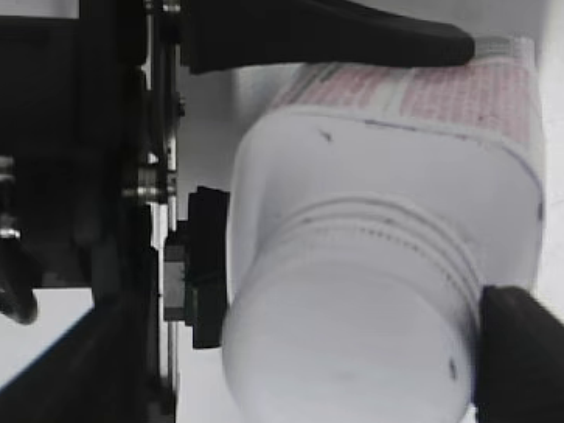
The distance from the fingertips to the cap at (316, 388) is 0.7 cm.
